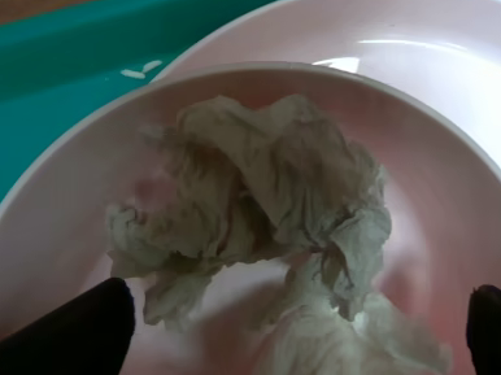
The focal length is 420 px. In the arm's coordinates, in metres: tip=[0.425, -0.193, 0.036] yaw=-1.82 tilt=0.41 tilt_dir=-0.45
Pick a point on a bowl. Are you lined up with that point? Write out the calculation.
Bowl: pixel (39, 277)
Going straight down, the gripper lands at: (291, 263)
Error right in the image ≈ -0.056 m
Error up in the image ≈ 0.006 m (as if seen from straight overhead; perspective puts the point's pixel below the landing spot)
Image right, in the arm's axes = (cos(yaw), sin(yaw)) = (cos(-1.82), sin(-1.82)) = (-0.247, -0.969)
Image up, in the arm's axes = (-sin(yaw), cos(yaw)) = (0.969, -0.247)
Move = error right × image right + error up × image up = -0.056 × (-0.247, -0.969) + 0.006 × (0.969, -0.247) = (0.020, 0.053) m
Target = tip + move = (0.425, -0.193) + (0.020, 0.053) = (0.445, -0.140) m
Length of the move = √(0.020² + 0.053²) = 0.057 m
Lined up (within 0.02 m)? 0.057 ≥ 0.02, so no
